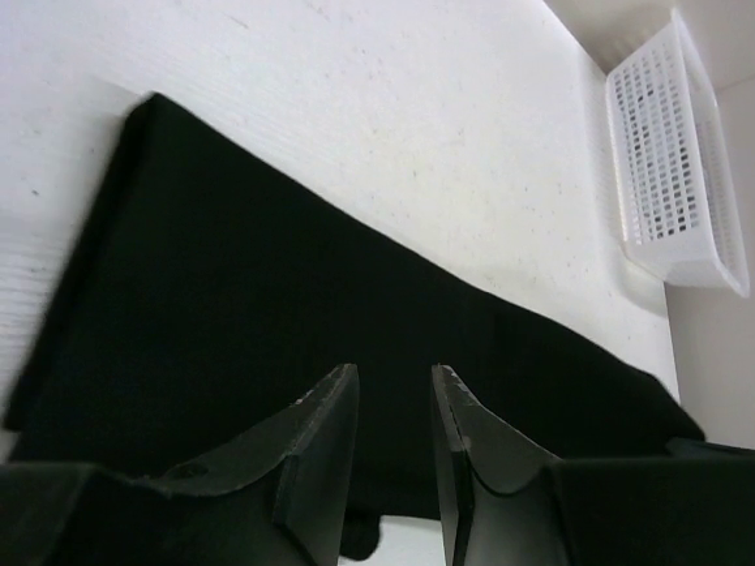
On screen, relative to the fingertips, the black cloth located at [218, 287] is higher.
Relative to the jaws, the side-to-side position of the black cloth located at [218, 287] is 0.078 m left.
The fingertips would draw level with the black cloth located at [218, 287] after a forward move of 0.071 m.
